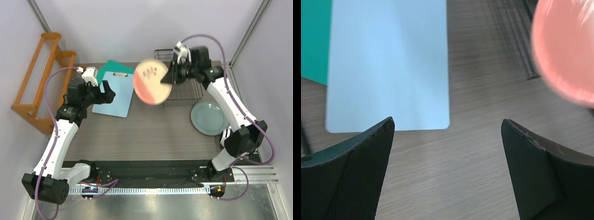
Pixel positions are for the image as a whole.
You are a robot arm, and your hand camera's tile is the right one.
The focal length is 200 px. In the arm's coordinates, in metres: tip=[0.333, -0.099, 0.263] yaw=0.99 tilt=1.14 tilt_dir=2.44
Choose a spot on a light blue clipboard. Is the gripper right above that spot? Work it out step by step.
Light blue clipboard: at (387, 51)
Spot straight below the gripper: (418, 138)
Offset right in the image ≈ -0.067 m
Offset up in the image ≈ 0.164 m
Image right, in the arm's axes = (cos(yaw), sin(yaw)) = (cos(0.99), sin(0.99)) = (0.549, 0.836)
Image up, in the arm's axes = (-sin(yaw), cos(yaw)) = (-0.836, 0.549)
Move = offset right × image right + offset up × image up = -0.067 × (0.549, 0.836) + 0.164 × (-0.836, 0.549) = (-0.174, 0.034) m
Goal = tip + move = (0.333, -0.099) + (-0.174, 0.034) = (0.159, -0.065) m
Length of the move = √((-0.174)² + 0.034²) = 0.177 m
Lined up (within 0.02 m)? 0.177 ≥ 0.02, so no
